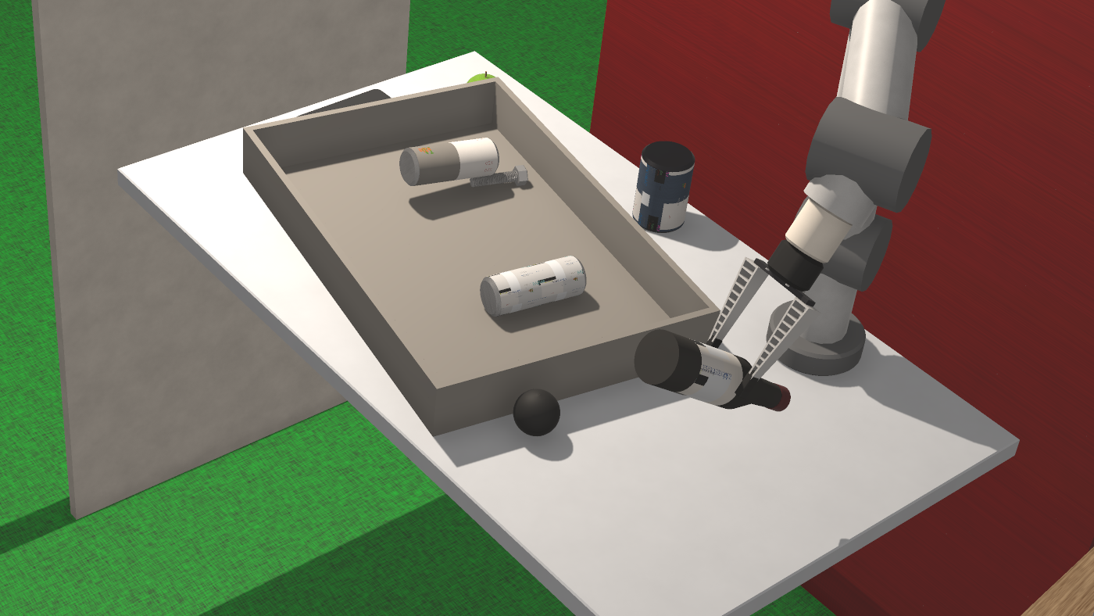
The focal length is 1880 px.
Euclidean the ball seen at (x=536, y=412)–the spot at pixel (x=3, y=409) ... 1.54 meters.
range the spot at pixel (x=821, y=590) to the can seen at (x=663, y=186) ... 0.97 meters.
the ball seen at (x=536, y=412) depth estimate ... 2.23 meters.
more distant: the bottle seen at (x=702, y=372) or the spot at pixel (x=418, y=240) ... The spot at pixel (x=418, y=240).
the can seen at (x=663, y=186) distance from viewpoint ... 2.57 meters.
